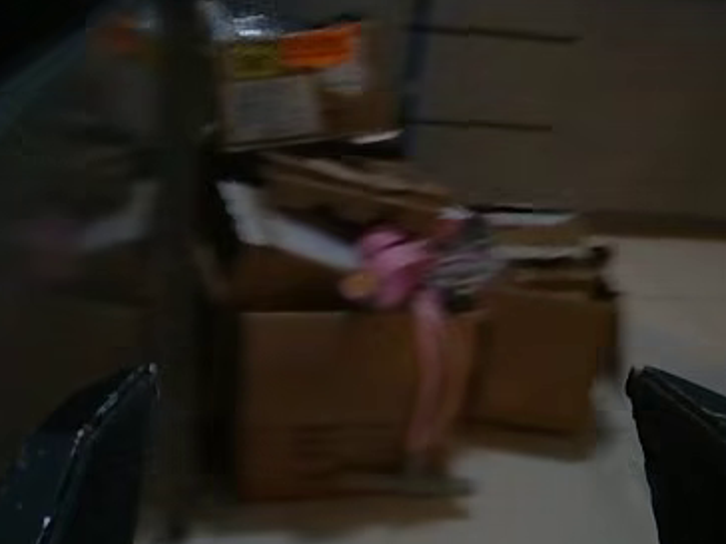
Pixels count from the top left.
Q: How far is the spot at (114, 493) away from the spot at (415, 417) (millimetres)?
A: 1042 millimetres
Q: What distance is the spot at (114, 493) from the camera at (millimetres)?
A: 89 millimetres
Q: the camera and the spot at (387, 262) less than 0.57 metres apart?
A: No
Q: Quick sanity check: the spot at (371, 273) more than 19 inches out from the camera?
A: Yes
